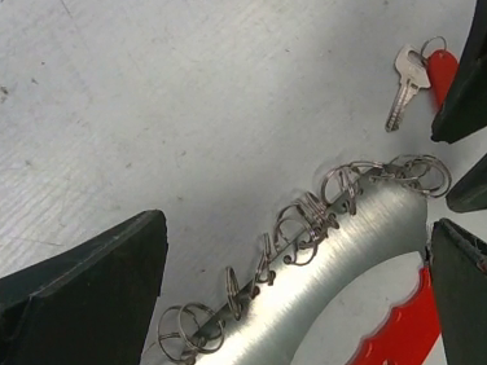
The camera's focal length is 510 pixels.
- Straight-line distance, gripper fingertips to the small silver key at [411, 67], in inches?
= 6.3
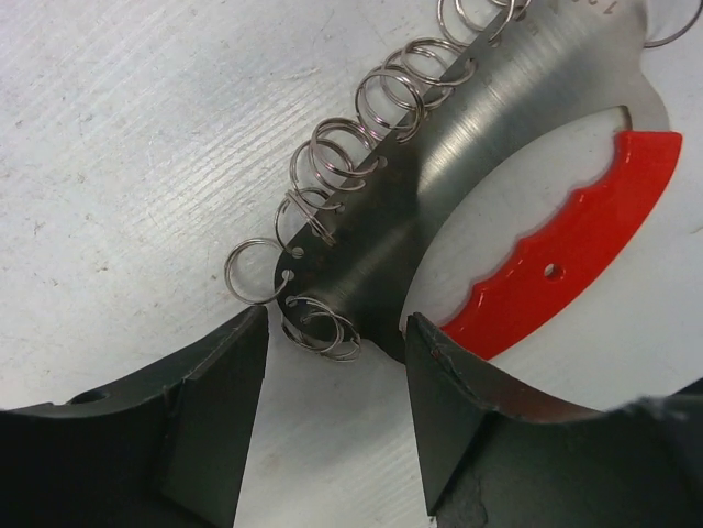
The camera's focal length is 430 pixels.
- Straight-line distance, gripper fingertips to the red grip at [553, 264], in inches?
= 3.2
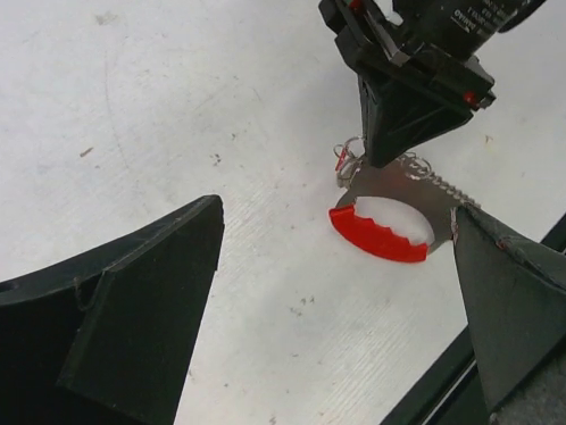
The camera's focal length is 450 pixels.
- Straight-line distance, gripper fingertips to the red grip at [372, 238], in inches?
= 10.0
